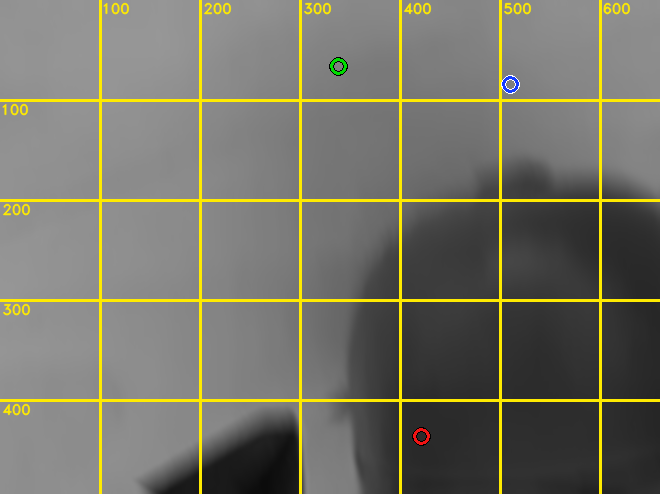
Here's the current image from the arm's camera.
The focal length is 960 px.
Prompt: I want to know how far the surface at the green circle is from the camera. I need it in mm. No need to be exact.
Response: Roughly 139 millimetres.

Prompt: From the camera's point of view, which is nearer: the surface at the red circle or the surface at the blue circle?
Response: The surface at the red circle.

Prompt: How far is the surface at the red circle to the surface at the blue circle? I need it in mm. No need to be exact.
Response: Roughly 57 millimetres.

